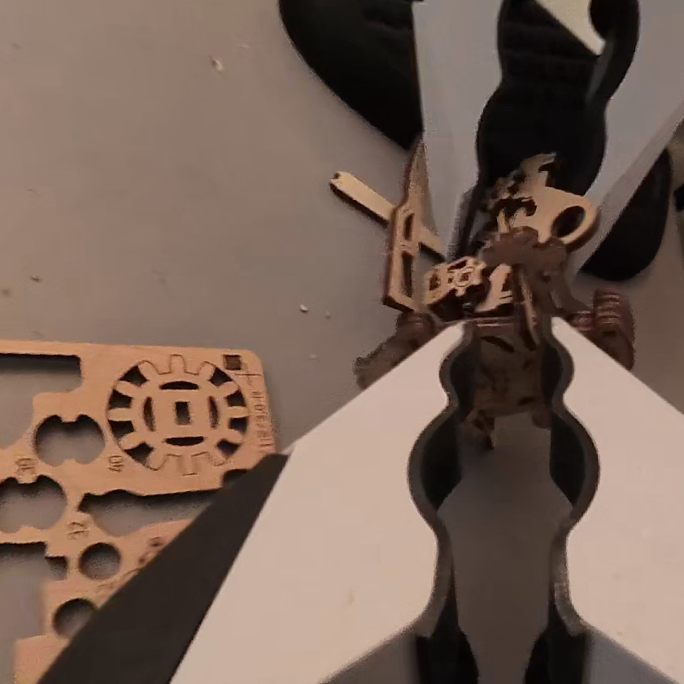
Give me the depth of the surface at (x=71, y=336). Use cm. Answer in JSON. Answer: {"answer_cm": 17.3}
Let me know the depth of the surface at (x=386, y=49). Use cm. Answer in JSON. Answer: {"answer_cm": 24.1}
How far does the camera sit from the surface at (x=83, y=680) in cm? Answer in JSON. Answer: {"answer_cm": 7.3}
What distance separates the surface at (x=137, y=422) from the camera in cm? Answer in JSON. Answer: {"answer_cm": 16.5}
How far does the surface at (x=206, y=287) lie from the point of view of this shot in cm? Answer in JSON. Answer: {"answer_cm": 19.2}
